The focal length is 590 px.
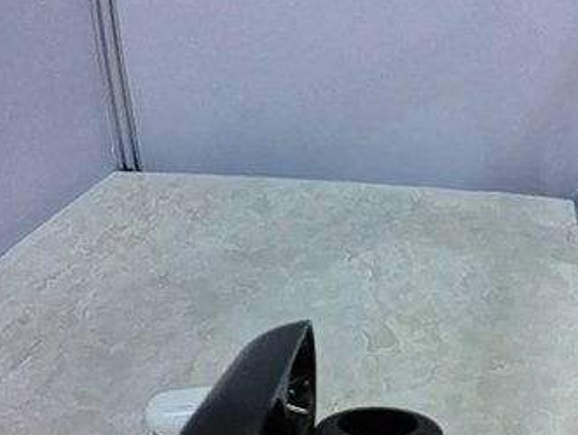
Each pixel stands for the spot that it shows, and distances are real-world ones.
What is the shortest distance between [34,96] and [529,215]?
68.9 centimetres

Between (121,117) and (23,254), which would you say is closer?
(23,254)

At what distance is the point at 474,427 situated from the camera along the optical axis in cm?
39.9

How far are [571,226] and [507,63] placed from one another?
0.234m

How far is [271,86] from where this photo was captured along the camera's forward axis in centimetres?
87.1

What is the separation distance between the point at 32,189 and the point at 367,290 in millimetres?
513

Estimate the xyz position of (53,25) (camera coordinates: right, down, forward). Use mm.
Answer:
(-352, -284, 809)

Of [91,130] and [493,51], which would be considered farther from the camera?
[91,130]

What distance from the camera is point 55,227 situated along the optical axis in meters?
0.780

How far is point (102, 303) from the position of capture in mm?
602

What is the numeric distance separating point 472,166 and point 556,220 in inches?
6.83

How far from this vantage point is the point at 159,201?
2.687 feet

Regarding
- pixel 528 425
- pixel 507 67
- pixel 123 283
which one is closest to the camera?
pixel 528 425

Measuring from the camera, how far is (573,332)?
1.570 feet

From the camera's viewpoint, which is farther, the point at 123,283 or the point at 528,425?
the point at 123,283

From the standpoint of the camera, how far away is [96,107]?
3.039 ft

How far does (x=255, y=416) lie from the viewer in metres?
0.068

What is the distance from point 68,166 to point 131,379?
0.488m

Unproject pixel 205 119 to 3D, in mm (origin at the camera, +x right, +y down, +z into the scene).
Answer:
(-134, -155, 936)

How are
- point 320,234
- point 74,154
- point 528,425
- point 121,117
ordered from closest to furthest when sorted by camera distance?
point 528,425
point 320,234
point 74,154
point 121,117

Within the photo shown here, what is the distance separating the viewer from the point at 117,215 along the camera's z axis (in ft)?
2.608

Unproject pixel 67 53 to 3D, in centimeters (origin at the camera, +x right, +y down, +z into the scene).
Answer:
(-34.1, -25.0, 84.7)

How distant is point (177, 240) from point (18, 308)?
0.206m
